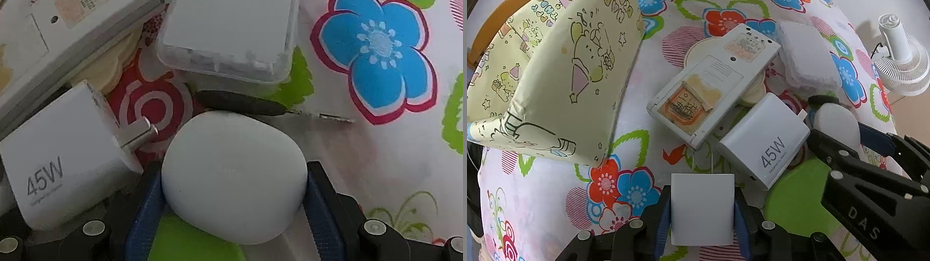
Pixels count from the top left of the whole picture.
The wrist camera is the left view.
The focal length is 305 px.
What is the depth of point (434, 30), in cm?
16.0
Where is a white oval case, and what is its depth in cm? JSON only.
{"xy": [234, 181], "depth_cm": 10.4}
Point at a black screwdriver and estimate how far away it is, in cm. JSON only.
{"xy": [260, 104], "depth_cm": 13.2}
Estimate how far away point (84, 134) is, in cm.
11.2
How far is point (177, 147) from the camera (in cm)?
11.0
